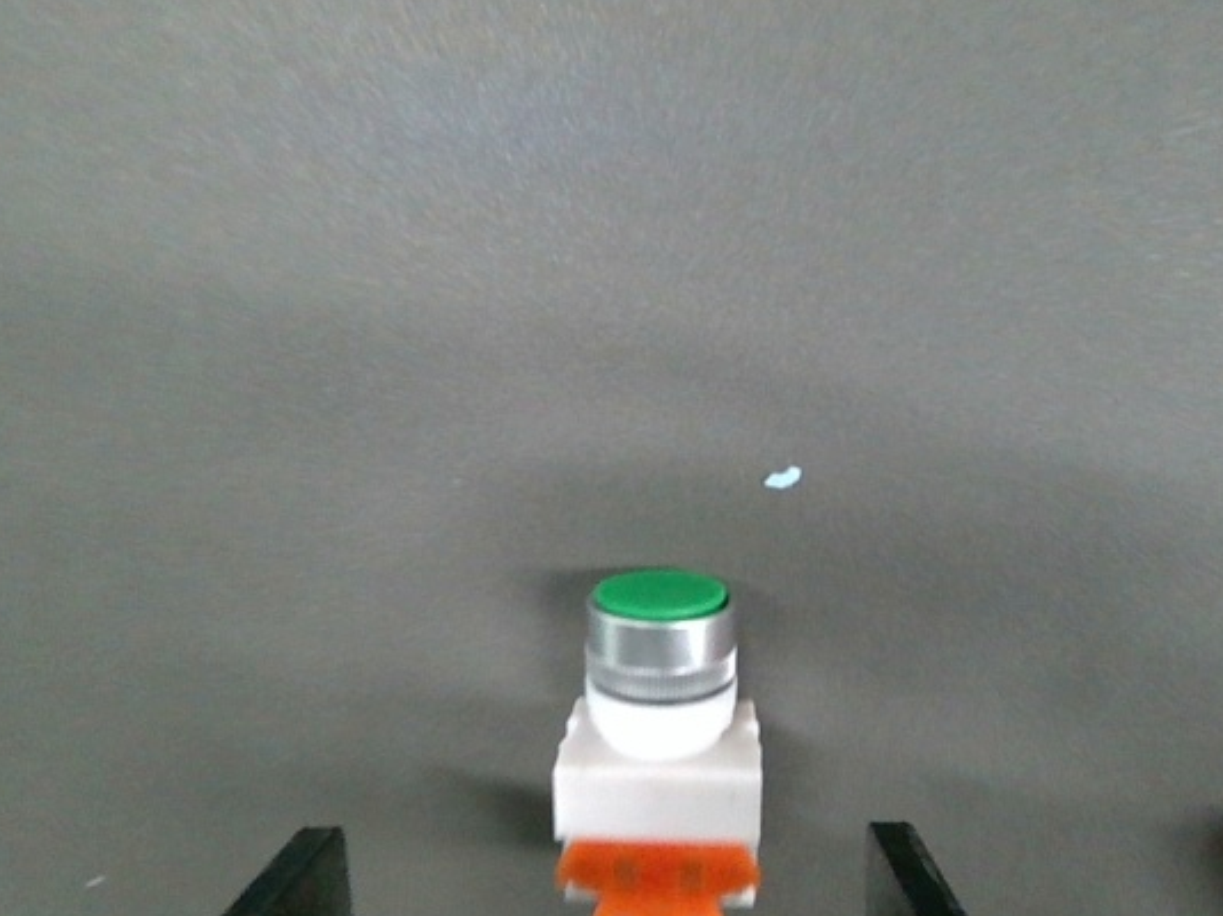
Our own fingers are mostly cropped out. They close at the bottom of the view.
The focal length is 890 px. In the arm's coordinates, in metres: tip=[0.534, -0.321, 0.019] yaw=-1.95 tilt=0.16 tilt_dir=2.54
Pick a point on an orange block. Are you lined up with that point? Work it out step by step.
Orange block: at (663, 891)
Spot straight below the gripper: (610, 883)
Offset right in the picture ≈ 0.010 m
Offset up in the picture ≈ 0.001 m
Picture right, in the arm's axes = (cos(yaw), sin(yaw)) = (cos(-1.95), sin(-1.95)) = (-0.370, -0.929)
Picture up, in the arm's axes = (-sin(yaw), cos(yaw)) = (0.929, -0.370)
Move = offset right × picture right + offset up × picture up = 0.010 × (-0.370, -0.929) + 0.001 × (0.929, -0.370) = (-0.003, -0.010) m
New position = tip + move = (0.534, -0.321) + (-0.003, -0.010) = (0.531, -0.331) m
Distance to move = √((-0.003)² + (-0.010)²) = 0.010 m
Lined up (within 0.02 m)? 0.010 < 0.02, so yes
